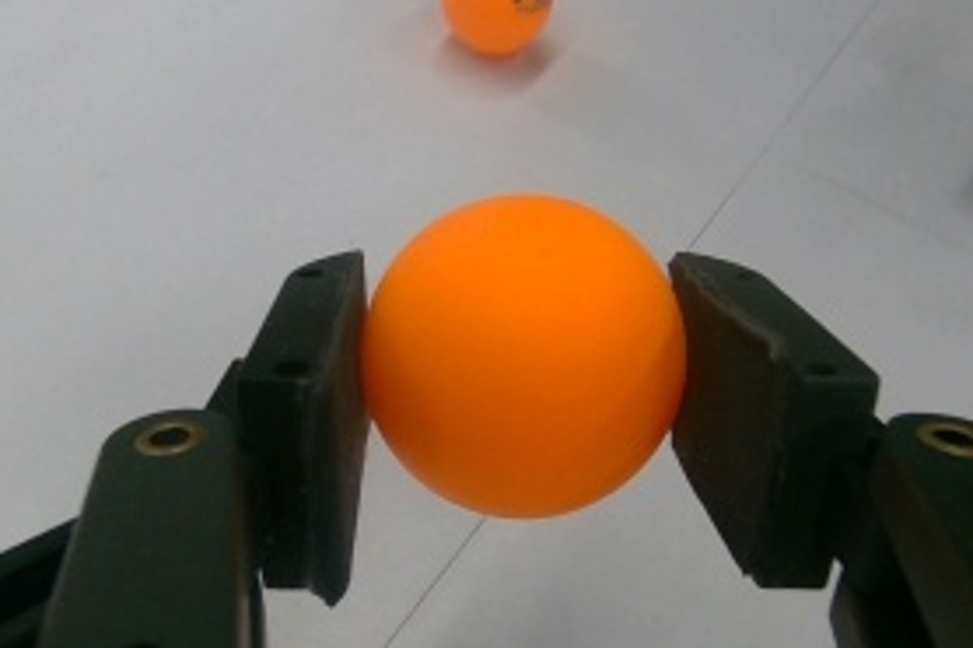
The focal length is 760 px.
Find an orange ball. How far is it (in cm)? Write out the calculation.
Pixel: (502, 36)
Opposite edges: (446, 8), (551, 8)
Span in the image = 551 − 446 = 105 px
True span ≈ 3.6 cm
Distance from the camera = focal length × true span ÷ span in the image = 760 × 3.6 ÷ 105 = 26.1 cm
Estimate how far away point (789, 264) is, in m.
0.237
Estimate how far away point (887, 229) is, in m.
0.248
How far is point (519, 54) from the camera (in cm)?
28.6
